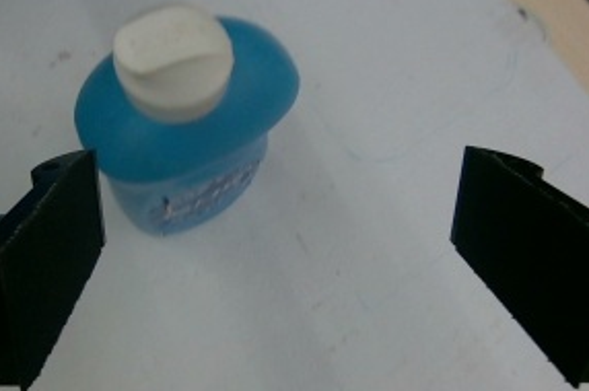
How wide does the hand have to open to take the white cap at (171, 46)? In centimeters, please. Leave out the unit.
3.1
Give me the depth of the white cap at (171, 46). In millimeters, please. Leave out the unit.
114
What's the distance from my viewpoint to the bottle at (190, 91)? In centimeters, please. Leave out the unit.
11.7
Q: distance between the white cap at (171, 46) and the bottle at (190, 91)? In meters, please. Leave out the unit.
0.012
